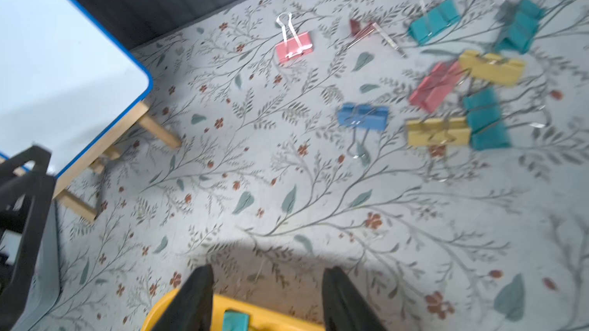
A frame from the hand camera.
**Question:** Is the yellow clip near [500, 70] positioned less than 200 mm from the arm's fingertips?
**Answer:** No

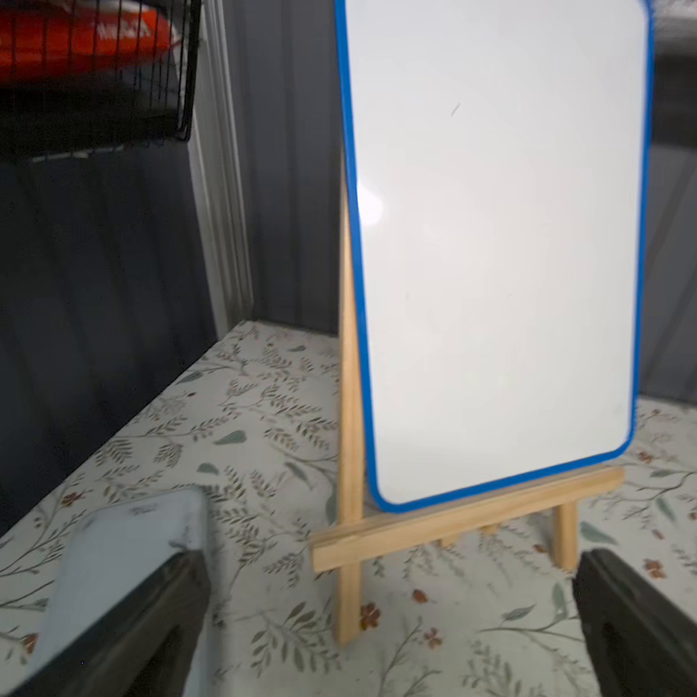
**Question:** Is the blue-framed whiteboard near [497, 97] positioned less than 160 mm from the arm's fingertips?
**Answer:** No

